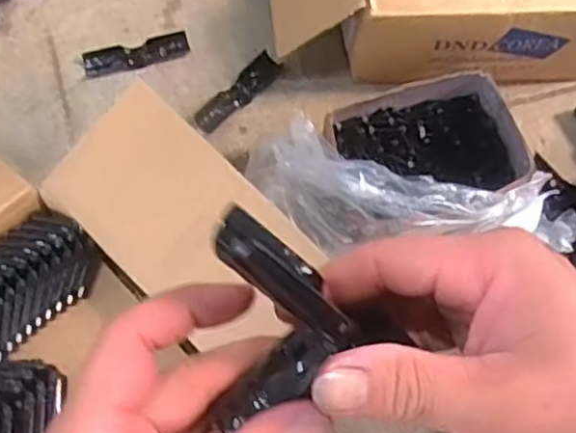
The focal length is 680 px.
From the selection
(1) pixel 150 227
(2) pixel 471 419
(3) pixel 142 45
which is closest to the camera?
(2) pixel 471 419

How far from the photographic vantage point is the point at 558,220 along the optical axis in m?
0.717

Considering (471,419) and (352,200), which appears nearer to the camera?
(471,419)

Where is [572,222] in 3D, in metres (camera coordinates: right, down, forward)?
(0.298, 0.006, 0.717)

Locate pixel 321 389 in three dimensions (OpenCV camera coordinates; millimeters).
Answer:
(11, 56, 220)

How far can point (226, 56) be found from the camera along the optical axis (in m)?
0.869

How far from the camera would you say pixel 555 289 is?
0.224 meters

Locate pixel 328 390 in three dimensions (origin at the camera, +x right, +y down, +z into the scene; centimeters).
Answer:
(1.3, 5.6, 22.0)

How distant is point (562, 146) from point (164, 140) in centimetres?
48.3

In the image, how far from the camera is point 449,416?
220mm

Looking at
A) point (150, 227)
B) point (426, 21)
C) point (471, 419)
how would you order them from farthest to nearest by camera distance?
point (426, 21) > point (150, 227) > point (471, 419)

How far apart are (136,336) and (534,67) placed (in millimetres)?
711

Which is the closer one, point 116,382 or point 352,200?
point 116,382

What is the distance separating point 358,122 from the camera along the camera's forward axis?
75.3cm

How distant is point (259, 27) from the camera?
2.909ft

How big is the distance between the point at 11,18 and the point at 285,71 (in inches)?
14.36

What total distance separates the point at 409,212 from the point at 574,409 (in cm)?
43.8

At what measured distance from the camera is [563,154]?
806 mm

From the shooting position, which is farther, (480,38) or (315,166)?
(480,38)

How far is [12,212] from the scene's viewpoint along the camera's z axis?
0.625m

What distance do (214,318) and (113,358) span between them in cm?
4.1

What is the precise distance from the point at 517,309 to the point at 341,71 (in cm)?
66.5

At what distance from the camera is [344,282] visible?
10.32 inches
